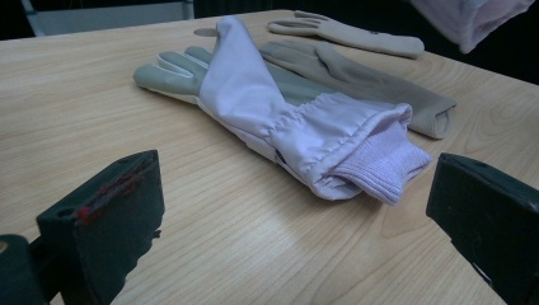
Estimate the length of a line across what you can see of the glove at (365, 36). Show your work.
Real size ≈ 23.9 cm
Opposite edges: (276, 19), (423, 47)
Size in pixels = √((423 - 276)² + (47 - 19)²) = 150 px
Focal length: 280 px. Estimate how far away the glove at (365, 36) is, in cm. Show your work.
Distance from the camera = focal length · real size / size in pixels = 280 · 23.9 / 150 = 44.6 cm
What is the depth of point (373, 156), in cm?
15.9
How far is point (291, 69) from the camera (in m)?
0.328
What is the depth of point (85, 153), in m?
0.192
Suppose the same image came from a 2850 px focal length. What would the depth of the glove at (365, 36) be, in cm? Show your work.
Distance from the camera = focal length · real size / size in pixels = 2850 · 23.9 / 150 = 454.1 cm
